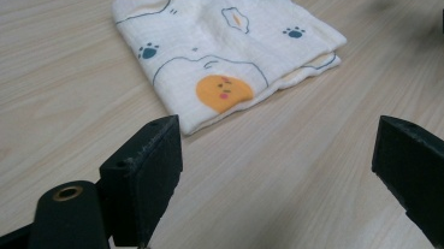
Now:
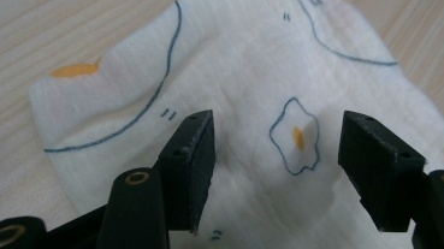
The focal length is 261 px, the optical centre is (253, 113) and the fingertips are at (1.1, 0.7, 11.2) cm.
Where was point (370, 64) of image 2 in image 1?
out of view
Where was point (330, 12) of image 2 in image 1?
out of view
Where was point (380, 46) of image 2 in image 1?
out of view
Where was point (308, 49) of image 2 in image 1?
out of view
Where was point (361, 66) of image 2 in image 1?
[270, 0]
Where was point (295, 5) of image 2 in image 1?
out of view
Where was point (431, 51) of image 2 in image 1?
[319, 7]
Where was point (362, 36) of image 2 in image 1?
out of view
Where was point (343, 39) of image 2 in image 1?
out of view
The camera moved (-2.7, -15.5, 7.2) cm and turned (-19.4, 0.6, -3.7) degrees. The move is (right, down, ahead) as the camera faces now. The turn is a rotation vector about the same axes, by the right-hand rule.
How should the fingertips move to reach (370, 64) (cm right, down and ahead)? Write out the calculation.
In image 1: out of view, so can't triangulate
Estimated depth ≈ 11.8 cm
Right of the camera = (x − centre x) × depth ÷ focal length = (370 − 253) × 11.8 ÷ 261 = 5.3 cm
Down from the camera = (y − centre y) × depth ÷ focal length = (64 − 113) × 11.8 ÷ 261 = -2.2 cm
Offset = (right, down, depth) − fingertips = (5.3, -2.2, 11.8) − (1.1, 0.7, 11.2) = (4.2, -2.9, 0.6) cm
If I closed now, would that point be between the fingertips? no
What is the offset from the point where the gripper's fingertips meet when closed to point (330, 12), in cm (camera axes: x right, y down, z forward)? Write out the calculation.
In image 1: out of view, so can't triangulate
Estimated depth ≈ 12.6 cm
Right of the camera = (x − centre x) × depth ÷ focal length = (330 − 253) × 12.6 ÷ 261 = 3.7 cm
Down from the camera = (y − centre y) × depth ÷ focal length = (12 − 113) × 12.6 ÷ 261 = -4.9 cm
Offset = (right, down, depth) − fingertips = (3.7, -4.9, 12.6) − (1.1, 0.7, 11.2) = (2.6, -5.6, 1.4) cm
If I closed now, would that point be between the fingertips? no
